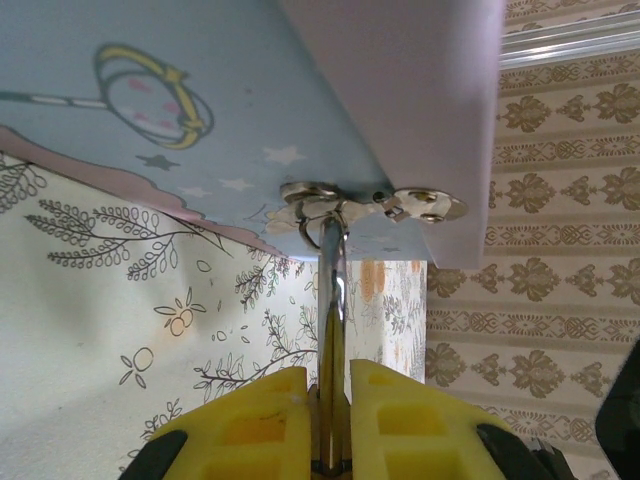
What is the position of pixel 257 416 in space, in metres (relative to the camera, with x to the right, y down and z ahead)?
(-0.012, 0.033, 0.073)

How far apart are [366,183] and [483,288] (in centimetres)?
61.3

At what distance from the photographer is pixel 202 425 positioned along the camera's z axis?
0.066 m

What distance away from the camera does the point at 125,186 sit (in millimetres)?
79

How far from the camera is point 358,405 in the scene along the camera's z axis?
0.232 ft

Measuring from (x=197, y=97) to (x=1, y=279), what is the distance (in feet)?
0.161

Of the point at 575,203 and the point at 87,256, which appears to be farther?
the point at 575,203

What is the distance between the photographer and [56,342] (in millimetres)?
73

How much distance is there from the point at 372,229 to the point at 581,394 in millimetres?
604

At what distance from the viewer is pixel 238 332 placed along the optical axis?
13.0 cm

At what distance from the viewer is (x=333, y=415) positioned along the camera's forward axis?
0.232 ft

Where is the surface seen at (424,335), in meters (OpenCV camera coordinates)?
(0.149, 0.140, 0.572)

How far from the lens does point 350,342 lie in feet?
0.802

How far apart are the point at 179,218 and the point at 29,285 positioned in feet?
0.128

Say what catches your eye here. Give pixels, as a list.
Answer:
- padlock (335, 331)

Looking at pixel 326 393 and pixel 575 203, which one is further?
pixel 575 203

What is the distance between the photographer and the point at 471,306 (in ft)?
2.051

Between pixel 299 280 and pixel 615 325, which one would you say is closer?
pixel 299 280
